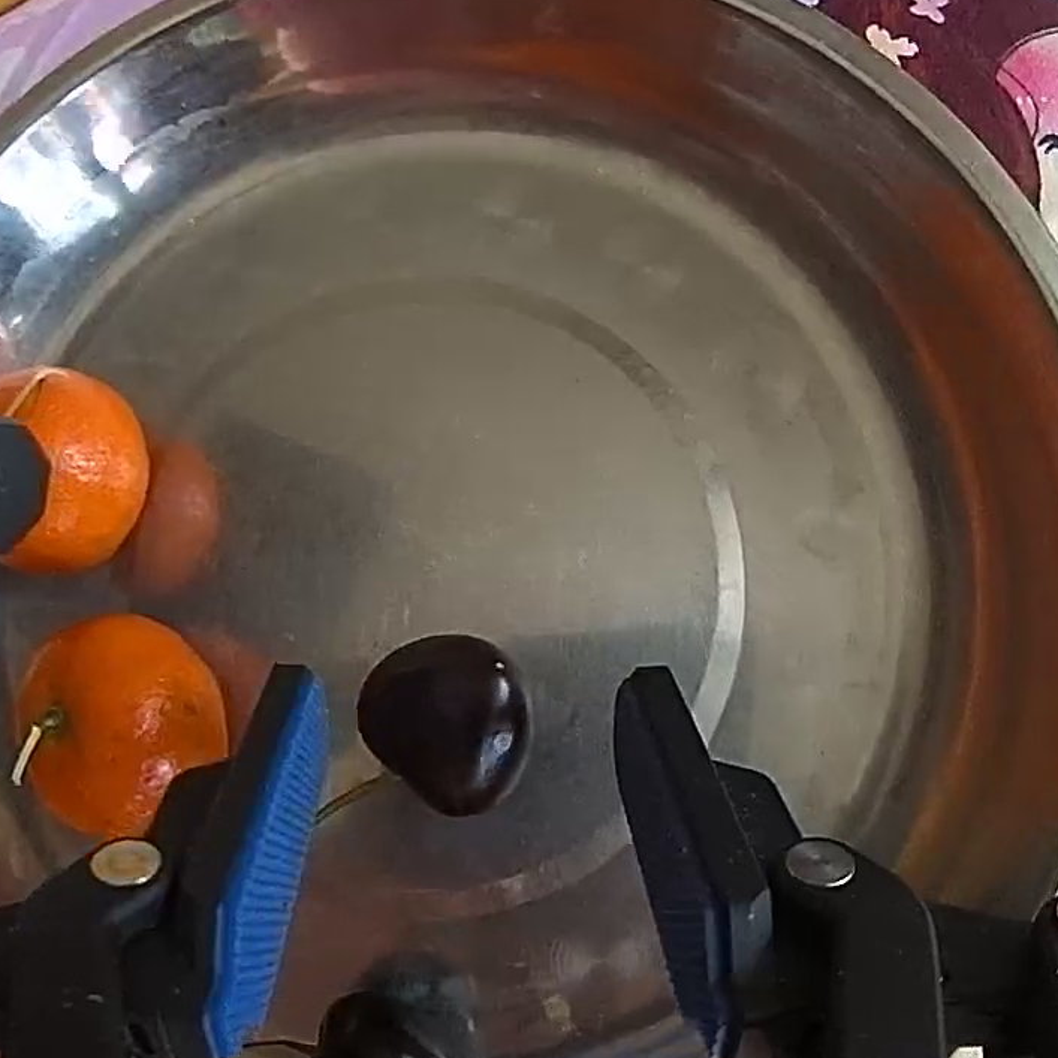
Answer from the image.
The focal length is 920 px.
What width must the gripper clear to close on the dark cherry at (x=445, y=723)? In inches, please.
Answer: 1.1 in
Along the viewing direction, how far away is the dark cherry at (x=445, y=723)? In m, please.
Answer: 0.130 m
